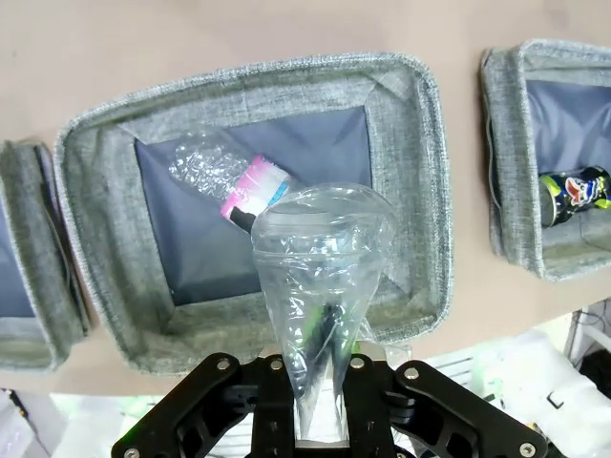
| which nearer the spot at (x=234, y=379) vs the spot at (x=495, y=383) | spot at (x=234, y=379) |
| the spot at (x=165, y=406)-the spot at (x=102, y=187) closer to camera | spot at (x=165, y=406) |
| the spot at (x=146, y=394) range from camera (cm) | 36 |
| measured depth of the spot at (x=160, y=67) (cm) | 27 |
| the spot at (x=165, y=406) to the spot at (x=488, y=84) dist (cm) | 34 |
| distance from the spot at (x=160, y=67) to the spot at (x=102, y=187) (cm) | 12 |
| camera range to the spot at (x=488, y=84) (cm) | 27 |
